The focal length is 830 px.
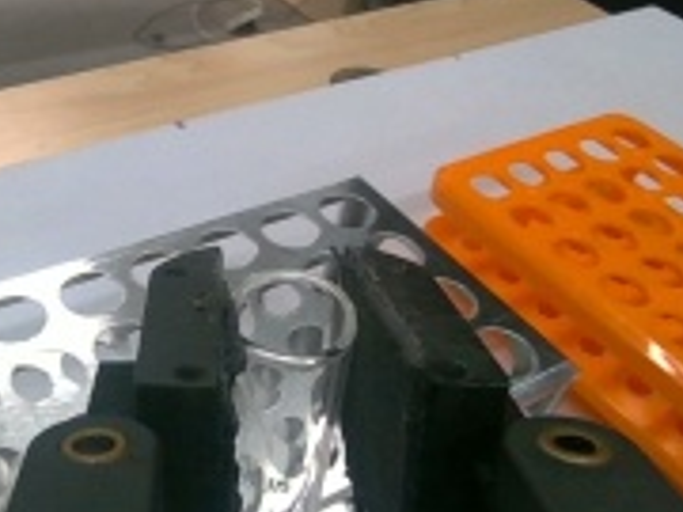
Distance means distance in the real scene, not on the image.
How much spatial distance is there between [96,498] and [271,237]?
0.202m

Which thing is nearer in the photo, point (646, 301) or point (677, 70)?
point (646, 301)

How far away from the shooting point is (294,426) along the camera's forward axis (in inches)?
4.12

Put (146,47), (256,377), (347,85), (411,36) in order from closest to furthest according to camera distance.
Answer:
1. (256,377)
2. (347,85)
3. (411,36)
4. (146,47)

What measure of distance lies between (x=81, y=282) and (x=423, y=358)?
0.567 ft

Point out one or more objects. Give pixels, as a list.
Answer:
- clear test tube [278, 422]

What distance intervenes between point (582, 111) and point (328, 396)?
0.448m

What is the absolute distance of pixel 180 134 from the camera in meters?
0.425

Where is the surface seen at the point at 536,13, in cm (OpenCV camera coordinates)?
(14.2, -18.1, 66.3)

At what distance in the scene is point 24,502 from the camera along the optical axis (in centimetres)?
6.2

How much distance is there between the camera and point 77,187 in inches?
14.85

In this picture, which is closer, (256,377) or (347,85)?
(256,377)

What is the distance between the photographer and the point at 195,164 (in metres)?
0.408

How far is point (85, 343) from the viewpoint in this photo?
0.693 ft

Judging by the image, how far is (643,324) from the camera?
0.990ft

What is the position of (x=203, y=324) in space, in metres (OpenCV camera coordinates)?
(-0.015, 0.008, 0.090)

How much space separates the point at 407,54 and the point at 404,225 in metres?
0.326

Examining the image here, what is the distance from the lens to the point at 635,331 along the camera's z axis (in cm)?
29.8
